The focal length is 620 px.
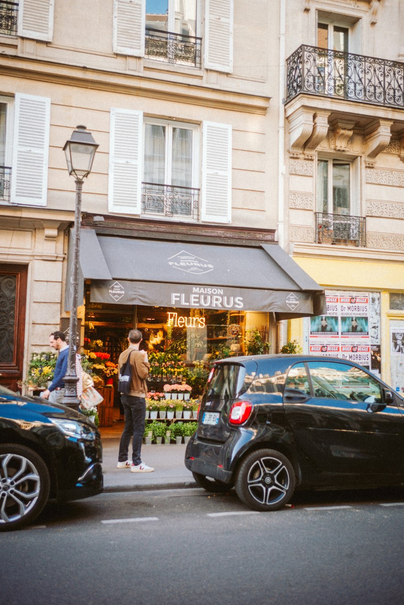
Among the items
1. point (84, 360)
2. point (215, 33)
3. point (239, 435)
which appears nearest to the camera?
point (239, 435)

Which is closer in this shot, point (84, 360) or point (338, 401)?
point (338, 401)

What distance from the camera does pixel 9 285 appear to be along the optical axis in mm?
11730

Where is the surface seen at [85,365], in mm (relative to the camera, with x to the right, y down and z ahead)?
(-2064, 1112, 11070)

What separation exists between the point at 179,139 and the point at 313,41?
13.3ft

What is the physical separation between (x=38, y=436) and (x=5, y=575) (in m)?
1.48

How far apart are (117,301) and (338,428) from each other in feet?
15.3

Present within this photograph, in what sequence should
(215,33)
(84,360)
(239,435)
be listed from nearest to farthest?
1. (239,435)
2. (84,360)
3. (215,33)

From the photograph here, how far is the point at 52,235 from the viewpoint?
38.8 ft

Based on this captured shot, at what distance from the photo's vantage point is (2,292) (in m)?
11.7

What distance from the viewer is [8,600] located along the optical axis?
13.1ft

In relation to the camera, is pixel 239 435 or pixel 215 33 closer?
pixel 239 435

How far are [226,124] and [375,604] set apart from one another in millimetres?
11035

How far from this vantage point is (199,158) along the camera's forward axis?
1334cm

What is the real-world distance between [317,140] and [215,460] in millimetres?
8975

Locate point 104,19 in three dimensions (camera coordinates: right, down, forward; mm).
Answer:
(-1992, -5747, 12523)

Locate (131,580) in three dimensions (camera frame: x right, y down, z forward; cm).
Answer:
(-49, 193, 437)

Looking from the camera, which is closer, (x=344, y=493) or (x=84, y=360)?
(x=344, y=493)

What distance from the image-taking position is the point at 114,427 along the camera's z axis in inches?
545

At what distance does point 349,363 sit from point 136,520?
295cm

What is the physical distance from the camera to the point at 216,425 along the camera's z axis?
271 inches

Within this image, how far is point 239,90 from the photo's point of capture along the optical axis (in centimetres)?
1342

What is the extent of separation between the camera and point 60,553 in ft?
16.3
